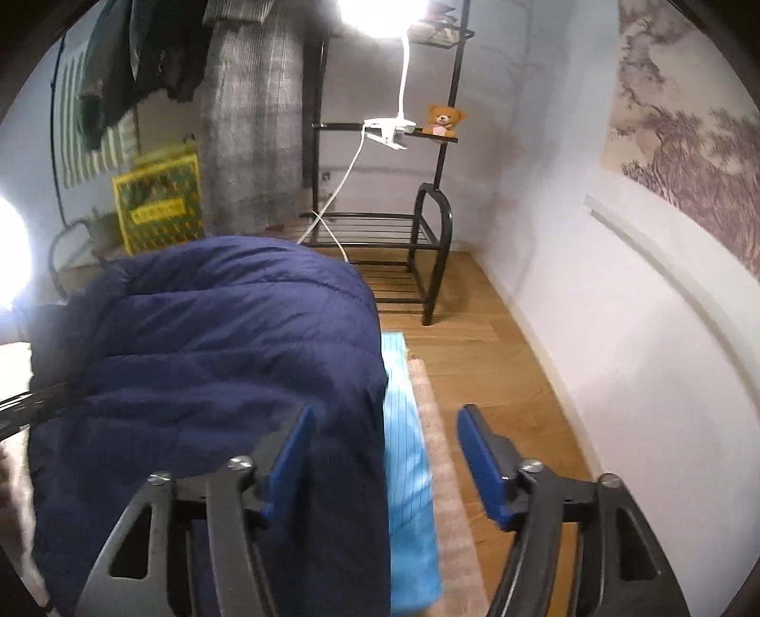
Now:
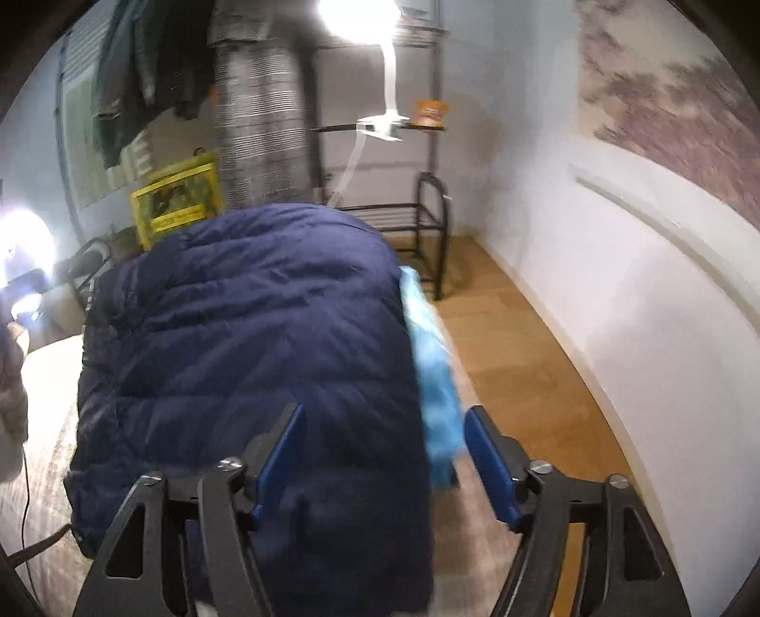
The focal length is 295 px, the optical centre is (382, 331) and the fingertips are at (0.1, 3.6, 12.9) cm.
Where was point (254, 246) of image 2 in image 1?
[201, 304]
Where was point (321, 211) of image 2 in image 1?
[291, 254]
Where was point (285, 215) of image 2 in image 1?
[244, 259]
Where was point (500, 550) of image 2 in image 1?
out of view
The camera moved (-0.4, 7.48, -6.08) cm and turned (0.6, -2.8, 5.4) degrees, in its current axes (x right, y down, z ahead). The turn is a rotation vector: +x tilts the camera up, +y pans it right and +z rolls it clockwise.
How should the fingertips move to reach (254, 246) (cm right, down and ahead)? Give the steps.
Same point in image 1: (201, 304)
Lens distortion: too large to triangulate
Depth by eye: about 27.4 cm
Right of the camera: about -13.2 cm
Down from the camera: about -8.8 cm
From the fingertips = (right, down, depth) - fingertips = (-13.2, -8.8, 27.4) - (0.1, 3.6, 12.9) = (-13.3, -12.4, 14.5) cm
Between the fingers? no
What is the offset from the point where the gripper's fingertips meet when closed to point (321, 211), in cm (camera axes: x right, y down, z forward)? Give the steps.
Same point in image 1: (291, 254)
Lens distortion: too large to triangulate
Depth by eye: about 31.2 cm
Right of the camera: about -7.0 cm
Down from the camera: about -13.8 cm
From the fingertips = (right, down, depth) - fingertips = (-7.0, -13.8, 31.2) - (0.1, 3.6, 12.9) = (-7.1, -17.4, 18.3) cm
Between the fingers? no
